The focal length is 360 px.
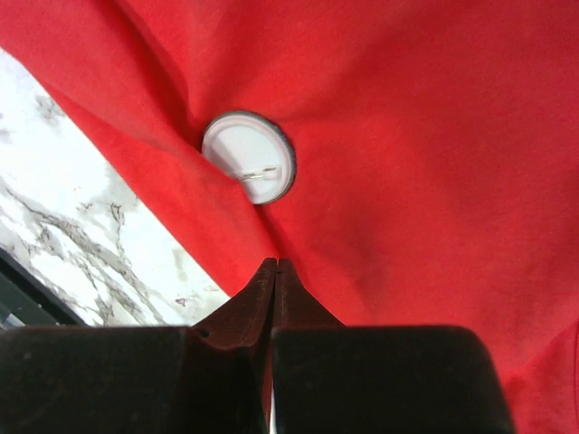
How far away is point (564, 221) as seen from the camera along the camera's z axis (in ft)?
0.420

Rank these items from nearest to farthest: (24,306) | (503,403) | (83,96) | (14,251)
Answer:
(503,403), (83,96), (14,251), (24,306)

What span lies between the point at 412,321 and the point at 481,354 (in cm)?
15.4

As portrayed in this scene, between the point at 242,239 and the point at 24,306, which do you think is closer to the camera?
the point at 242,239

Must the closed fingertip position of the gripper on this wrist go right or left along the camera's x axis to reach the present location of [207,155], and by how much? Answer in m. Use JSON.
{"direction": "left", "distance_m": 0.030}

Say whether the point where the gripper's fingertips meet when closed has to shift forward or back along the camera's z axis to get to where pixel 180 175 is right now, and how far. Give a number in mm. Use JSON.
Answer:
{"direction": "forward", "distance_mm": 20}

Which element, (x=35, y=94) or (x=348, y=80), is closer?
(x=348, y=80)

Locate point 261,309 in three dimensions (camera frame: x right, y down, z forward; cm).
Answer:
(-0.8, 2.3, 9.1)

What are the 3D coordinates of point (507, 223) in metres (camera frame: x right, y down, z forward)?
(0.083, 0.002, 0.135)

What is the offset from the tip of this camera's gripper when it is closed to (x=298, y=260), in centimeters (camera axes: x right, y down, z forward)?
(0.9, 0.1, 2.8)

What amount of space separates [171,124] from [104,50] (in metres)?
0.035

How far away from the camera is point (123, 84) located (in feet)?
0.450

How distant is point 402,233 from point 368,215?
0.053 feet

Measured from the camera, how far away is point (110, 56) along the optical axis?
0.134 m

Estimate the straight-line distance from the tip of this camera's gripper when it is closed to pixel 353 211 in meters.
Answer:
0.040

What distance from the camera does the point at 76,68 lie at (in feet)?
0.456

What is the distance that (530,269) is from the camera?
0.466 ft

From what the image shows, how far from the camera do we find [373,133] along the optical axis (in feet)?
0.433

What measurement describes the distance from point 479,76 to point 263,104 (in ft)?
0.246

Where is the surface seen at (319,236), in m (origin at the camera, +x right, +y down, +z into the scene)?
(0.013, 0.008, 0.165)

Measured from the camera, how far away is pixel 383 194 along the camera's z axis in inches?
5.68

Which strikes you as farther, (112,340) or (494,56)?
(494,56)

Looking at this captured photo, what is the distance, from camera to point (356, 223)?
15.6cm

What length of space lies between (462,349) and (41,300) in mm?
340

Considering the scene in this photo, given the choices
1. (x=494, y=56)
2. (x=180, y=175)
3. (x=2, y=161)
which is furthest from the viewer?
(x=2, y=161)

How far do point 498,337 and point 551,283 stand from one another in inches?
1.48

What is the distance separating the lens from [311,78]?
0.125 m
